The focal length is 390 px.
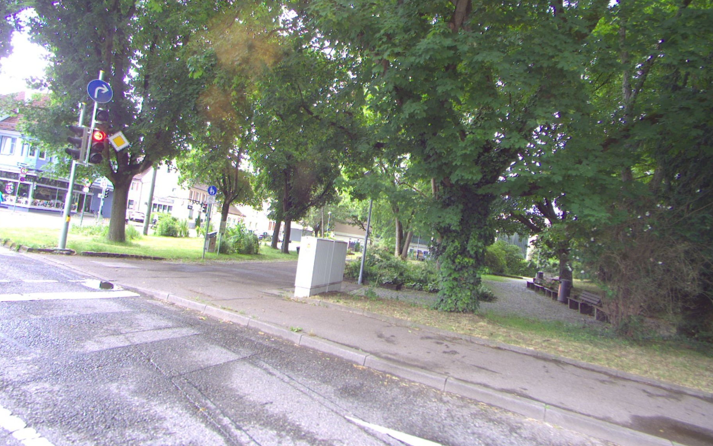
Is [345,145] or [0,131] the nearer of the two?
[345,145]

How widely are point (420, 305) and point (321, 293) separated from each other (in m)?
2.67

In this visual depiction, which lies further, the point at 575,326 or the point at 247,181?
the point at 247,181

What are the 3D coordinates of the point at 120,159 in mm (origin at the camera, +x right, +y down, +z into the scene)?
(-9489, -2424, 15509)

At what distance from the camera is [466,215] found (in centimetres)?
869

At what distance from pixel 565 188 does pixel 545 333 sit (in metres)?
3.43

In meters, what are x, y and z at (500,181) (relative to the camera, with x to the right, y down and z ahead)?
(3.17, -0.86, 8.60)

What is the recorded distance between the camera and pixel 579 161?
676 centimetres

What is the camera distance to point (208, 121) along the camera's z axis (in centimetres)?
1239

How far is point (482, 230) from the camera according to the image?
8.48 meters

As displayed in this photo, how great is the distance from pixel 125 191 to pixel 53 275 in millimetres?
9014

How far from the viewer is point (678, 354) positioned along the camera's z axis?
24.8 ft

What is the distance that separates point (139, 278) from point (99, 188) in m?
42.3

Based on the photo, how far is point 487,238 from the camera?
8.81 meters

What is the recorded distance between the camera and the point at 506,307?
13.3 metres

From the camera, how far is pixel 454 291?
8745 millimetres

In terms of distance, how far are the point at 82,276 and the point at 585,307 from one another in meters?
16.1

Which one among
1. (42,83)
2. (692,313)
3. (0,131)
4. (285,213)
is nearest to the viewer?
(692,313)

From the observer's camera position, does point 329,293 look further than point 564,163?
Yes

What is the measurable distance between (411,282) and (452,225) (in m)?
7.26

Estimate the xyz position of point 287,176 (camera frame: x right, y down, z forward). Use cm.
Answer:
(-482, -308, 2705)

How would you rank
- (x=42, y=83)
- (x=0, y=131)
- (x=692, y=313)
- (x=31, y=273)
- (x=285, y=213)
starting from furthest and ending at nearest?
(x=0, y=131) → (x=285, y=213) → (x=42, y=83) → (x=692, y=313) → (x=31, y=273)

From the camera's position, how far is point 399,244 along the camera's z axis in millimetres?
42461
